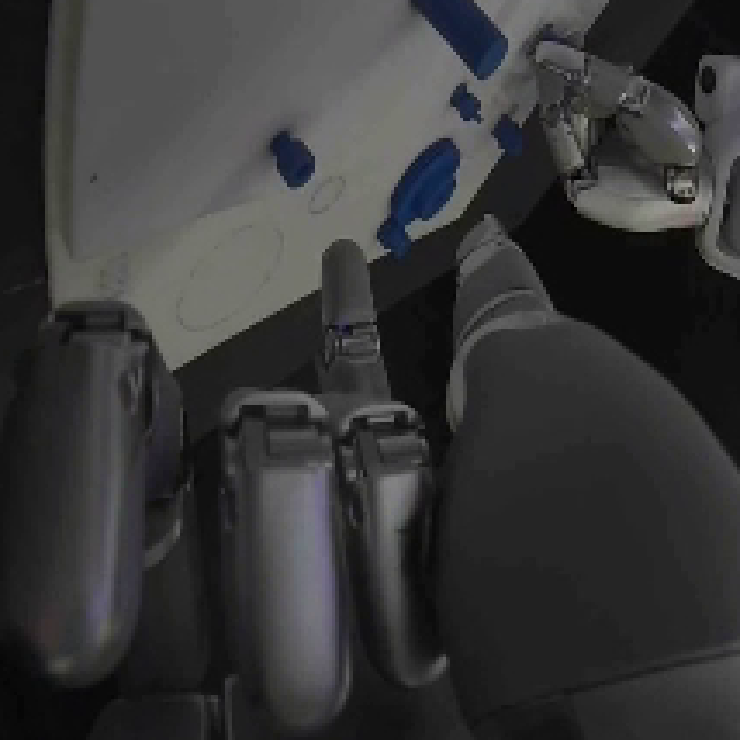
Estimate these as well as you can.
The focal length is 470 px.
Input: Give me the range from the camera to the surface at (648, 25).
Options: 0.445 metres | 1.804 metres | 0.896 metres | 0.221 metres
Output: 0.445 metres
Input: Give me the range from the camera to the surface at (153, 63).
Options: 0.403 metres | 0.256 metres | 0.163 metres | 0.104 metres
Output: 0.104 metres
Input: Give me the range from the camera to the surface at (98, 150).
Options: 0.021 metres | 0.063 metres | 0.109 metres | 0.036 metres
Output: 0.109 metres
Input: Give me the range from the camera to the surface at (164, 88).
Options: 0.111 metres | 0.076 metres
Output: 0.111 metres
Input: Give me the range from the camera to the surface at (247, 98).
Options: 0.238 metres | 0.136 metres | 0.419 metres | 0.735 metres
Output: 0.136 metres
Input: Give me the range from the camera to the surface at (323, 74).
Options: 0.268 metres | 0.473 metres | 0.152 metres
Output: 0.152 metres
